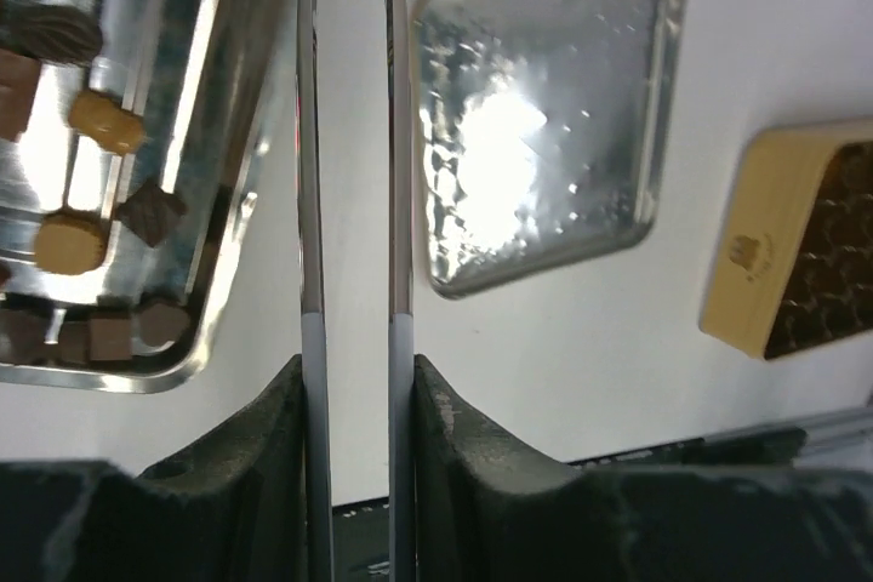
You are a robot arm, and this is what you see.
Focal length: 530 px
Input: Is the steel tray @ 197,61's pixel x-coordinate greater than half the image width?
Output: no
Input: Poking the steel tray @ 197,61 so it moves toward the image's vertical centre line: right or left side?
Output: left
